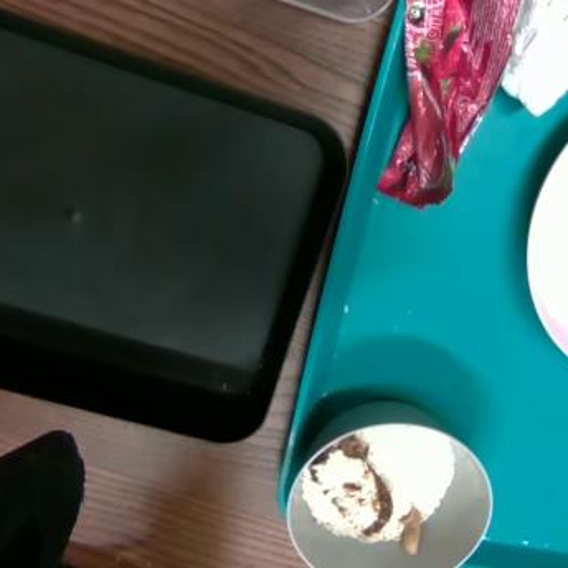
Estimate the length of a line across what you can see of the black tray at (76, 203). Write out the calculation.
Physical size ≈ 19.4 cm
Edges: (2, 386), (88, 42)
Size in pixels = √((88 − 2)² + (386 − 42)²) = 355 px
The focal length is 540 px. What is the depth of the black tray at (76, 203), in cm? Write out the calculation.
Depth = focal length × physical size ÷ size in pixels = 540 × 19.4 ÷ 355 = 29.5 cm
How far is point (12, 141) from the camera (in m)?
0.284
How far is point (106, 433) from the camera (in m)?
0.342
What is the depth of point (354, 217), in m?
0.305
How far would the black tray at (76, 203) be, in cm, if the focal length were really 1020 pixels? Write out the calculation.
Depth = focal length × physical size ÷ size in pixels = 1020 × 19.4 ÷ 355 = 55.7 cm
